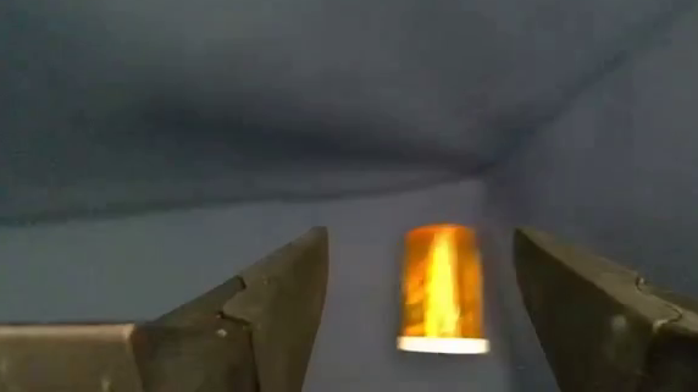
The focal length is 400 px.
**How far forward until the jaws are level with the pill bottle at x=441, y=288?**
94 mm

**Looking at the gripper, is the pill bottle at x=441, y=288 off to its left or its right?**
right

